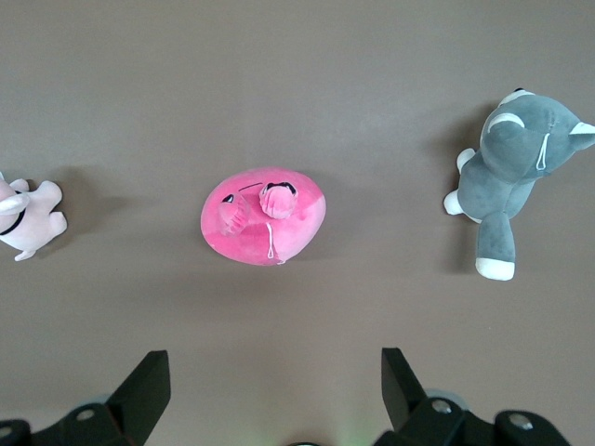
<question>Straight-line distance, the point at (203, 91) to the point at (426, 426)? [centimeters] Just the number.</question>
<answer>60</answer>
<question>Nearer to camera: the point at (445, 247), or the point at (426, 426)?</question>
<answer>point at (426, 426)</answer>
<question>Depth reading at the point at (374, 322)? [centimeters] Just the number.</question>
<answer>65</answer>
